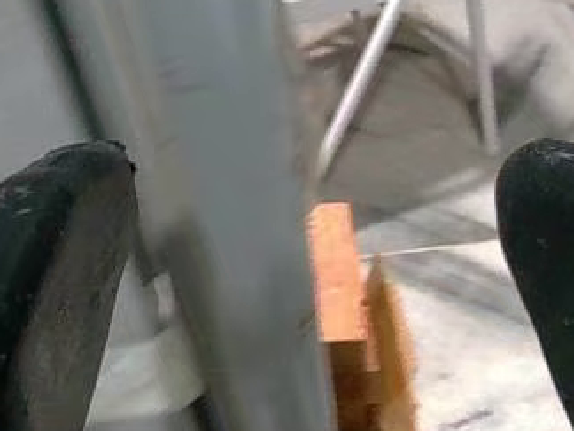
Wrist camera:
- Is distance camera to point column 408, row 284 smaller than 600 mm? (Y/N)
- N
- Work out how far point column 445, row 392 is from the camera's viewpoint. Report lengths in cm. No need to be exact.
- The camera is 93 cm from point column 445, row 392.
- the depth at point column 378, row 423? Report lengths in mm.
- Close to 882 mm.
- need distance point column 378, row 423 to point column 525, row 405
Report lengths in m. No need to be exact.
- Roughly 0.19 m in a straight line.
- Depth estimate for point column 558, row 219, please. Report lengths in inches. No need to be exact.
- I'd estimate 3 in.
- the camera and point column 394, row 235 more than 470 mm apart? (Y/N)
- Y
